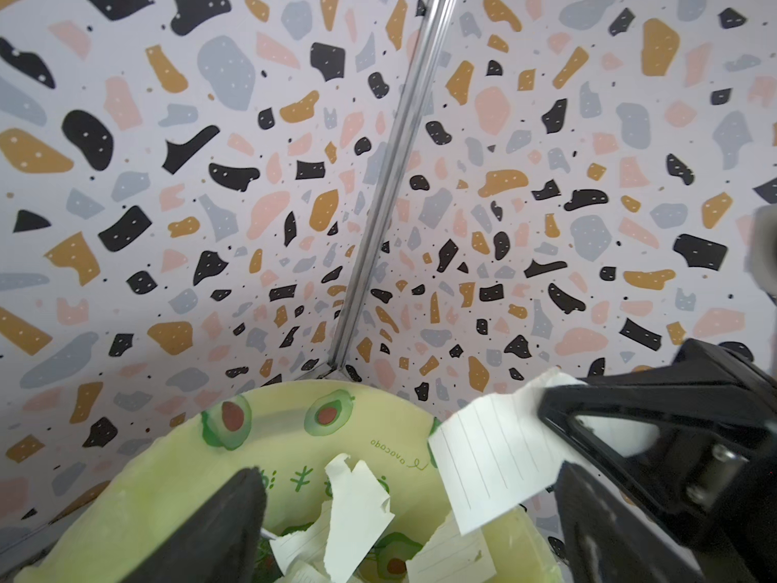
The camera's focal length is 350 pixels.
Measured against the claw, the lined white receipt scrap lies right.
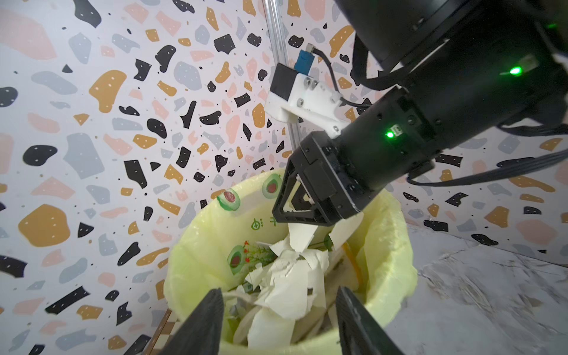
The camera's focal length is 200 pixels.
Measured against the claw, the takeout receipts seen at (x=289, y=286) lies right.
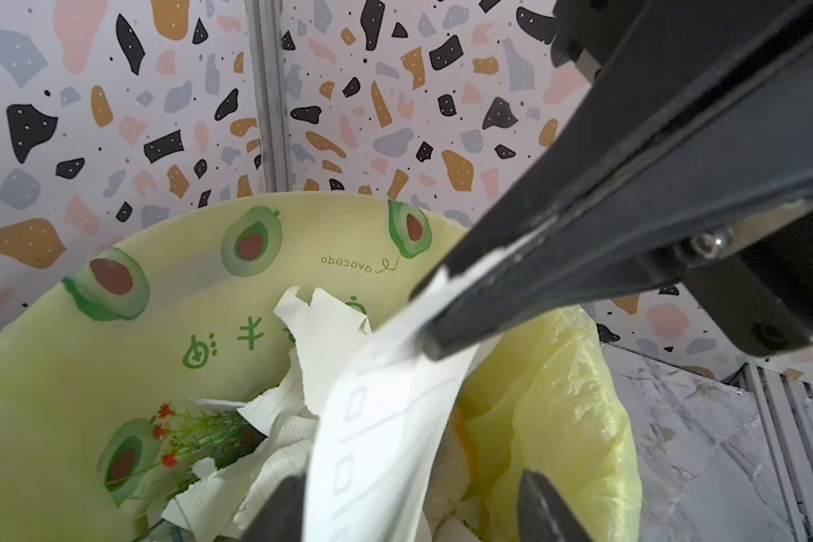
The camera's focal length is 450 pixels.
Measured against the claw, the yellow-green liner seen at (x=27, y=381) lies left.
